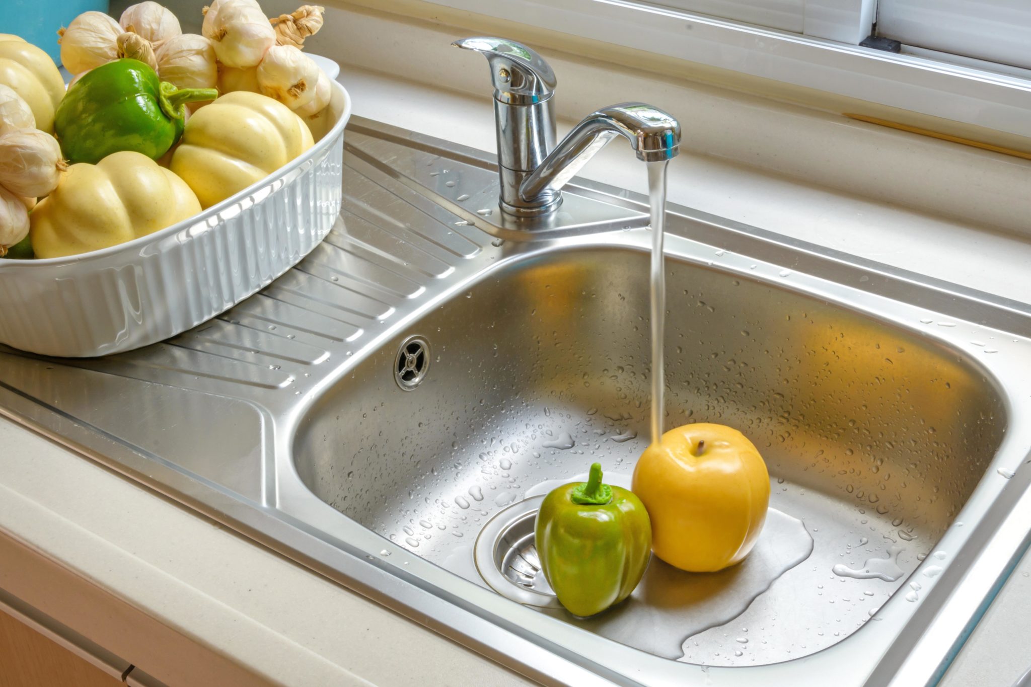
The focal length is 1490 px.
Q: Estimate the actual length of the yellow squash seen at <109, 206>. Measure in mm. Number only.
A: 89
Q: How far away from the viewer does the drain strainer basket seen at <514, 556> sit, in mm? Number only.
A: 922
Q: What's the biggest dimension of the green bell pepper in dish seen at <122, 111>, in mm? Number only.
A: 95
Q: Please determine how far apart the green bell pepper in dish seen at <122, 111> and the yellow squash seen at <109, 206> are. Measure in mm. Number only.
A: 62
